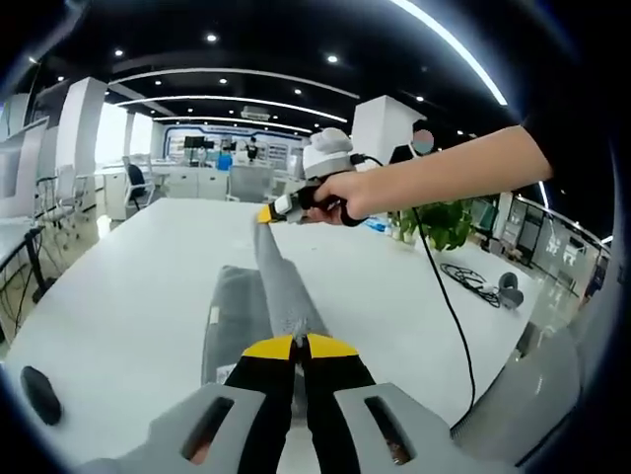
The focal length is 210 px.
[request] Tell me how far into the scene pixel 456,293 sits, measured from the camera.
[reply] 1.7 feet
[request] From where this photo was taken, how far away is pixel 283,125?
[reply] 18.8 feet
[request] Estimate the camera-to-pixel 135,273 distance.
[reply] 1.1 feet
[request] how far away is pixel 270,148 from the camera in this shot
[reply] 18.9 feet
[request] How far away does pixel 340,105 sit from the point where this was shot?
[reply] 14.4 feet
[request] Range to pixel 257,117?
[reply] 17.8 feet
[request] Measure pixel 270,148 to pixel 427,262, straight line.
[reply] 19.6 feet
